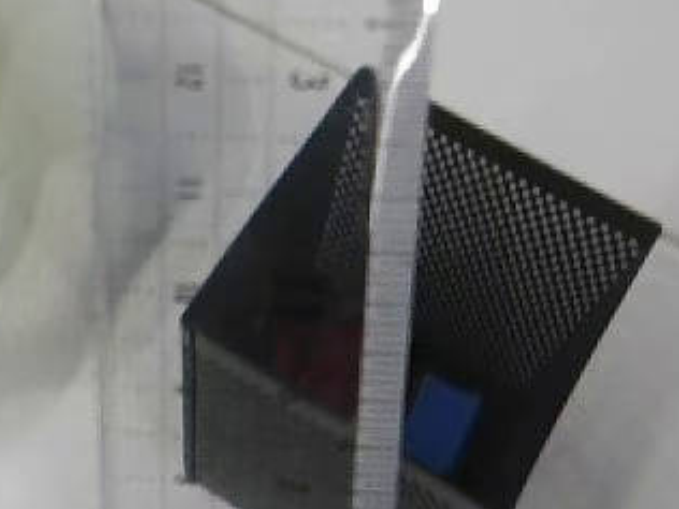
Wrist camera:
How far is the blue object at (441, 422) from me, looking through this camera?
approx. 27.8 centimetres
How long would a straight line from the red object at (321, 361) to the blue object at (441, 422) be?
approx. 18.1 centimetres
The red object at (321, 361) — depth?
approx. 10.3 centimetres
